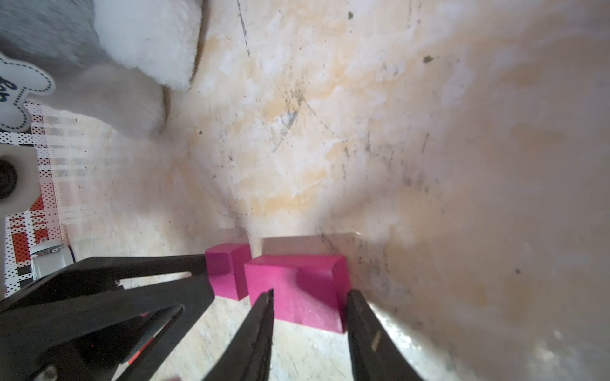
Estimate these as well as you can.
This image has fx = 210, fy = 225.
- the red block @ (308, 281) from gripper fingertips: 1 centimetre.
